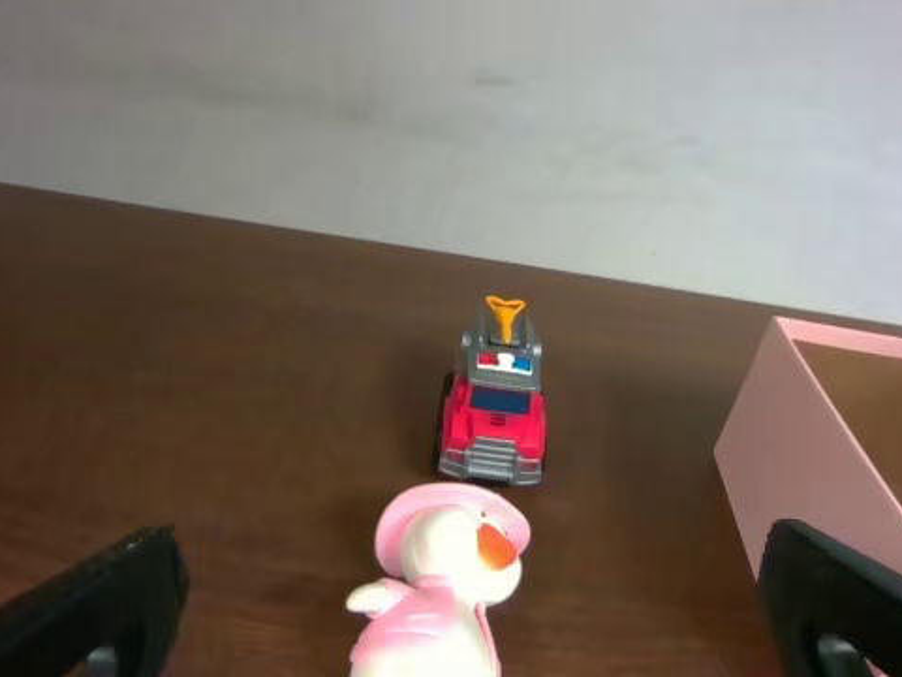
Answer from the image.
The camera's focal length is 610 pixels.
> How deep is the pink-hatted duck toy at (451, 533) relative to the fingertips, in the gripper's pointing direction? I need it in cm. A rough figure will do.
Roughly 11 cm.
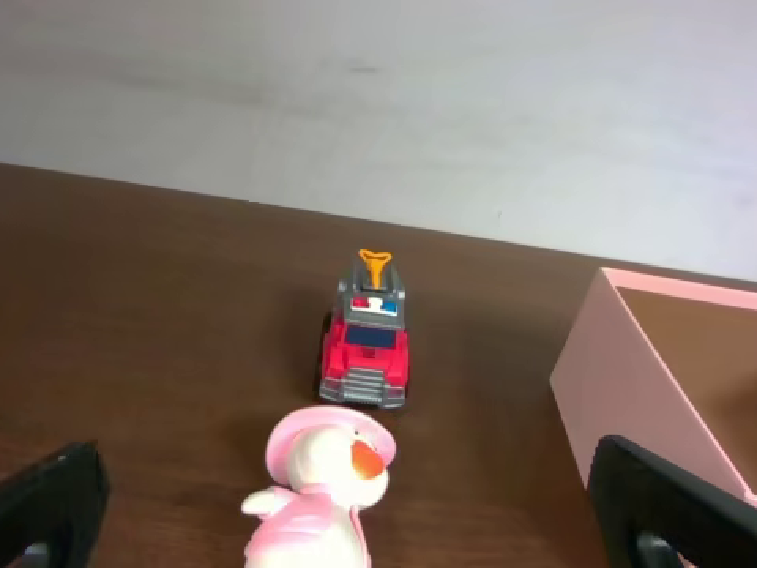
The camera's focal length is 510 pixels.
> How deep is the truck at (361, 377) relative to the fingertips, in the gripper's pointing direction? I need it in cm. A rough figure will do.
Roughly 19 cm.
